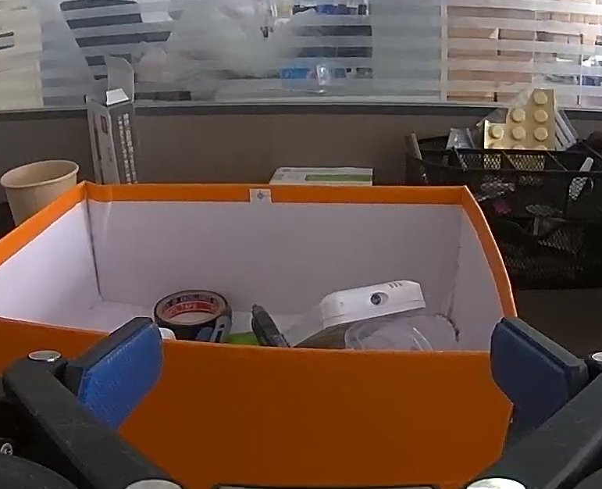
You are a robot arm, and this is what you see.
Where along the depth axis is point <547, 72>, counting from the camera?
50.0 cm
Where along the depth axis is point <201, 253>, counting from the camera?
43.1 cm
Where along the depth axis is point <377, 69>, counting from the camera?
52.3 cm
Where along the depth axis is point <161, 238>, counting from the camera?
43.0 cm
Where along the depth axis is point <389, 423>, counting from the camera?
22.9 cm
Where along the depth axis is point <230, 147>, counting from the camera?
56.4 cm
